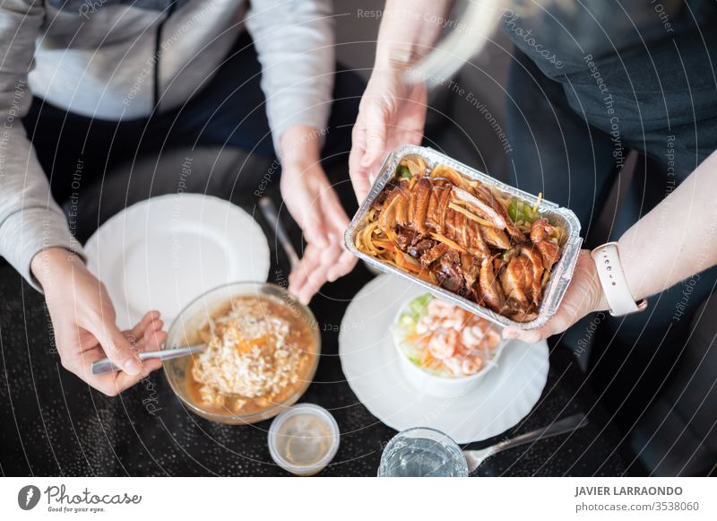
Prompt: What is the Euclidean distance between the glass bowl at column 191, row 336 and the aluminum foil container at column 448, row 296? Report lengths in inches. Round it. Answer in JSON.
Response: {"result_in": 11}

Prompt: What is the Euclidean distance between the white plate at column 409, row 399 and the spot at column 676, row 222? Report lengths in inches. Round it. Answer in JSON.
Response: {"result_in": 14}

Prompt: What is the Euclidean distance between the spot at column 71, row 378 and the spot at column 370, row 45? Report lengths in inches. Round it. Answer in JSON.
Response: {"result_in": 20}

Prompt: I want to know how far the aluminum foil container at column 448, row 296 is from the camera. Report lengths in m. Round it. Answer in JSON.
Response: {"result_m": 0.72}

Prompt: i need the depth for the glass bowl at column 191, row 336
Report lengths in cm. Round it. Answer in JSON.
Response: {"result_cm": 79}

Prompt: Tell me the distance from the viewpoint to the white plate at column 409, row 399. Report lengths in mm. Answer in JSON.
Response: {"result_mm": 806}

